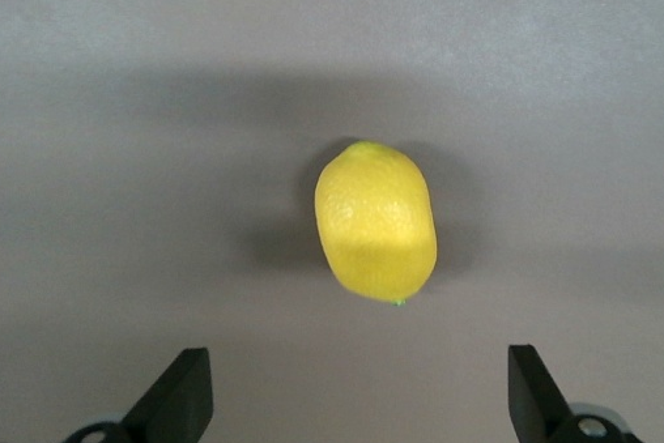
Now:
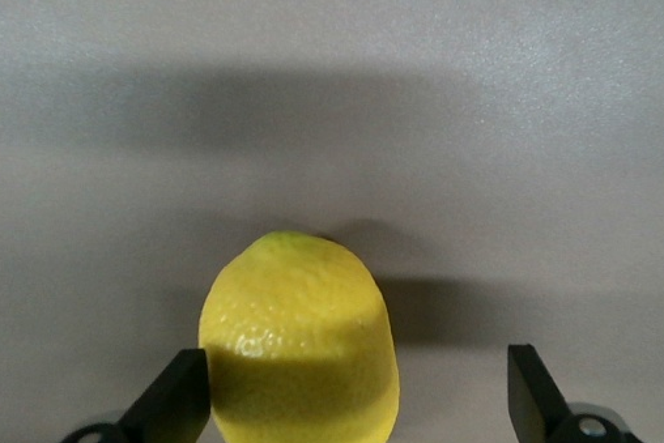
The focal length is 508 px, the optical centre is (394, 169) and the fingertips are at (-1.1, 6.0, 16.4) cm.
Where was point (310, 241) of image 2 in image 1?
[384, 148]
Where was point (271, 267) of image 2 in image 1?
[363, 160]
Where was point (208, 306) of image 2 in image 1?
[321, 184]
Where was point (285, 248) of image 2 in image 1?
[370, 150]
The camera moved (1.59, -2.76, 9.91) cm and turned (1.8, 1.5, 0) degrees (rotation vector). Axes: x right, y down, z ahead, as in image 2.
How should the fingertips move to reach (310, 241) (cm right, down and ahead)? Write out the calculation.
Same point in image 1: (384, 148)
Lens distortion: small
Corrected for the turn = (384, 148) rotated by (-1.8, -1.5, 0) degrees = (371, 164)
Disparity in y = 164 - 241 = -77 px
Pixels from centre = 164 - 169 = -5 px
Depth = (focal length · move down - pixels from centre · move ahead) / disparity = (508 · (-2.76) - (-5) · 9.91) / (-77) = (-1402.08 - (-49.55)) / (-77) = -1352.53 / (-77) = 17.6 cm
Right of the camera = (x - centre x) · depth / focal length = (310 - 394) · 17.6 / 508 = -2.9 cm
Down from the camera = (y - centre y) · depth / focal length = (241 - 169) · 17.6 / 508 = 2.5 cm
Offset = (right, down, depth) - fingertips = (-2.9, 2.5, 17.6) - (-1.1, 6.0, 16.4) = (-1.8, -3.5, 1.2) cm
Between the fingers? no
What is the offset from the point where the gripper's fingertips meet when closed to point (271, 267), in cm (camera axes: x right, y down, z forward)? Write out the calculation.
Same point in image 1: (363, 160)
Lens distortion: small
Corrected for the turn = (363, 160) rotated by (-1.8, -1.5, 0) degrees = (350, 176)
Disparity in y = 176 - 267 = -91 px
Pixels from centre = 176 - 169 = 7 px
Depth = (focal length · move down - pixels from centre · move ahead) / disparity = (508 · (-2.76) - 7 · 9.91) / (-91) = (-1402.08 - 69.37) / (-91) = -1471.45 / (-91) = 16.2 cm
Right of the camera = (x - centre x) · depth / focal length = (271 - 394) · 16.2 / 508 = -3.9 cm
Down from the camera = (y - centre y) · depth / focal length = (267 - 169) · 16.2 / 508 = 3.1 cm
Offset = (right, down, depth) - fingertips = (-3.9, 3.1, 16.2) - (-1.1, 6.0, 16.4) = (-2.8, -2.9, -0.2) cm
Between the fingers? no
